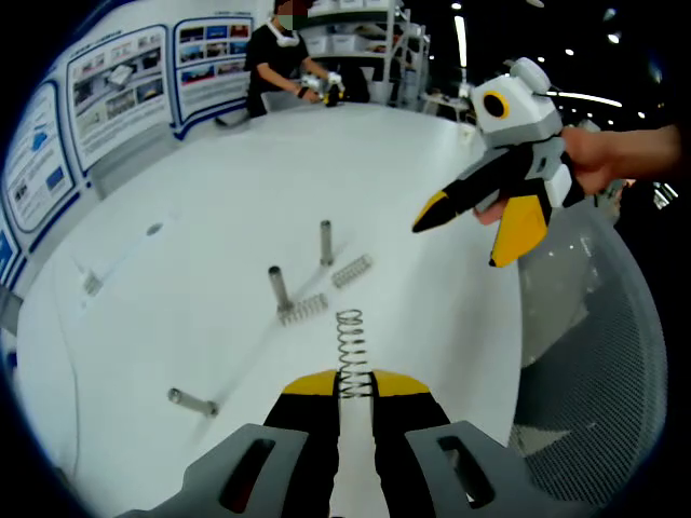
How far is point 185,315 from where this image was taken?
20.7 cm

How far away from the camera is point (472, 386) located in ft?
0.561

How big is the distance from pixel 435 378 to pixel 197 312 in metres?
0.256

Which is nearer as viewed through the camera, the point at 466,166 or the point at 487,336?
the point at 487,336

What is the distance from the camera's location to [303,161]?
1.613 feet

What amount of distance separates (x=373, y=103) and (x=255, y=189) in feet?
7.012

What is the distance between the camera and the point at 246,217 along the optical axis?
0.332 metres

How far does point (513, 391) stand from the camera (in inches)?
6.33

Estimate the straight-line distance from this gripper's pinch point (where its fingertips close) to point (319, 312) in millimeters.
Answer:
116

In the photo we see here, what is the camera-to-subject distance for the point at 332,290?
0.245m

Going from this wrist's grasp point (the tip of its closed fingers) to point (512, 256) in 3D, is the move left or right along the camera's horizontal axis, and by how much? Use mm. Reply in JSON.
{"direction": "right", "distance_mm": 88}

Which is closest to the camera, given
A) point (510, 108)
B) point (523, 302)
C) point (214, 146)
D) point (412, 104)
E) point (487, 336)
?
point (510, 108)

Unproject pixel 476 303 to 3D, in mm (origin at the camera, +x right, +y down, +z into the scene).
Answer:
(150, 46, 237)

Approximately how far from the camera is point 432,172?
48.6 centimetres

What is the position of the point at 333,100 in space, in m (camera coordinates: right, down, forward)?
(-0.101, -1.022, 1.167)

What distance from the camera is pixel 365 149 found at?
1.855 feet

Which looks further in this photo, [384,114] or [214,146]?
[384,114]

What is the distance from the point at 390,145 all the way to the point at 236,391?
683 millimetres

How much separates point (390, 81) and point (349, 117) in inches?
56.09

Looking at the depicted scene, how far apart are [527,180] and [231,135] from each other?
98.1 centimetres

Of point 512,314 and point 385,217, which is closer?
point 512,314

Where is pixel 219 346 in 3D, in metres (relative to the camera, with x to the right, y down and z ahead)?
(-0.128, 0.081, 0.190)

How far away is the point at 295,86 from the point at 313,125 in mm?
521

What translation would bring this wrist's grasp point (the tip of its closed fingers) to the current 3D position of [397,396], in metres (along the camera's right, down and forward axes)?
(0.015, -0.007, -0.039)

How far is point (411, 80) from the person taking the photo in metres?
2.316

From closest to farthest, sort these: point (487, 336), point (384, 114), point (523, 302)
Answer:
point (487, 336)
point (523, 302)
point (384, 114)

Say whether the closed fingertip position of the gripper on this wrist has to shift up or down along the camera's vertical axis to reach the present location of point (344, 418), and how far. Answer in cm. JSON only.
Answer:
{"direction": "down", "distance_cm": 6.6}
